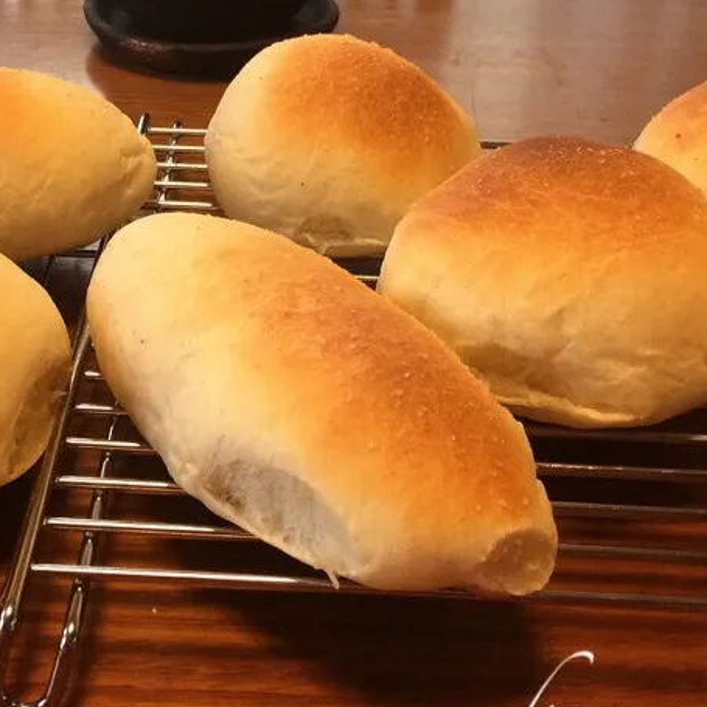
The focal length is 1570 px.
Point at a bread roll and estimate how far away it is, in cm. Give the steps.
Position in the image: (313, 410)
Opposite edges: (103, 257), (546, 574)
Size in pixels = √((546 − 103)² + (574 − 257)²) = 545 px
Actual size ≈ 11.0 cm
Distance from the camera = focal length × actual size / size in pixels = 1570 × 11.0 / 545 = 31.7 cm
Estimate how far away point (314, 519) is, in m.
0.312
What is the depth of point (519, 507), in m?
0.307
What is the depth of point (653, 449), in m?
0.356
